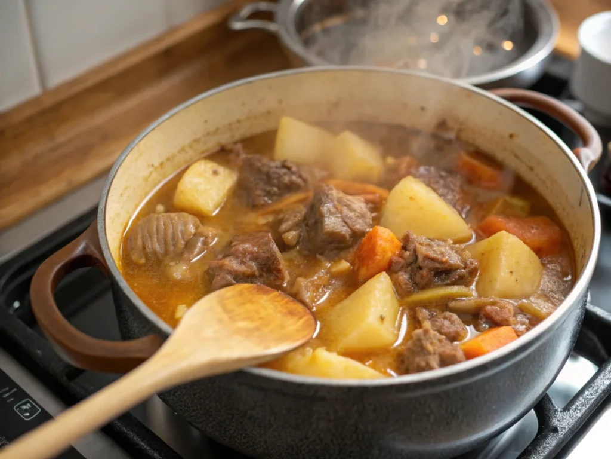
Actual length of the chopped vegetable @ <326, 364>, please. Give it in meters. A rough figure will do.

Roughly 0.05 meters

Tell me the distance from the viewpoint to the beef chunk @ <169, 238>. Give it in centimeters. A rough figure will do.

Roughly 59 centimeters

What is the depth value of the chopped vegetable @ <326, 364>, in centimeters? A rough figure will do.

Roughly 51 centimeters

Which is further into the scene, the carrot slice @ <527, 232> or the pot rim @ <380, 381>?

The carrot slice

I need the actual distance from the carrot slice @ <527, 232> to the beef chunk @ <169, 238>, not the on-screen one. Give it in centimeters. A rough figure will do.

Roughly 21 centimeters

